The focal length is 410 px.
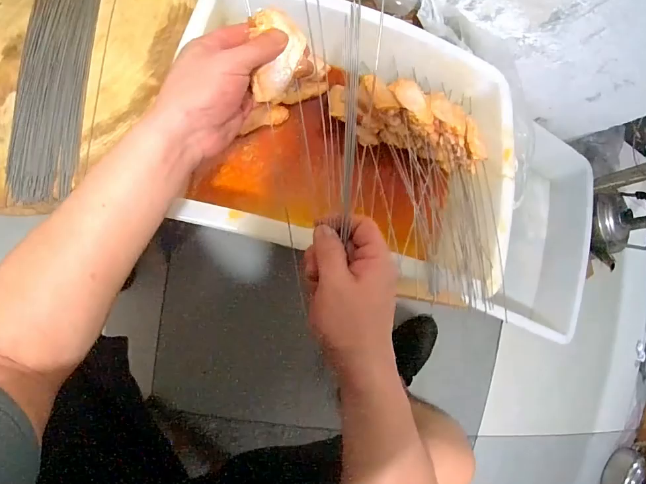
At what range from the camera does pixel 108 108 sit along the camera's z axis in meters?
0.409

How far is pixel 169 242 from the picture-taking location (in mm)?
770

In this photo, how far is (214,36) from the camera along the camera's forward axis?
288mm

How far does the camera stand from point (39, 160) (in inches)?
14.76

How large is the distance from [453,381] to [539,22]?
765 mm

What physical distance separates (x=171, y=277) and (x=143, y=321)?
4.13 inches

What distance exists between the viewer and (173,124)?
0.260 metres

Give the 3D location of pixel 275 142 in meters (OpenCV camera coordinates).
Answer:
(-0.058, -0.129, 0.515)

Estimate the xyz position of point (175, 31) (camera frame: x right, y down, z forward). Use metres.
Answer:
(-0.167, -0.272, 0.439)

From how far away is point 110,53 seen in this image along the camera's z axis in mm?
419

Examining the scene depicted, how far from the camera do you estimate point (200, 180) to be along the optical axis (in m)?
0.494

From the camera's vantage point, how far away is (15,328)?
208 mm

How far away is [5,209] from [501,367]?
1046 mm

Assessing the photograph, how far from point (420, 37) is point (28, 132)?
0.497m

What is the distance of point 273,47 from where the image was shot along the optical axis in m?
0.278

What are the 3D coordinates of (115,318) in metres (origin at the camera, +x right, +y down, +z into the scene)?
(-0.402, 0.144, 0.711)
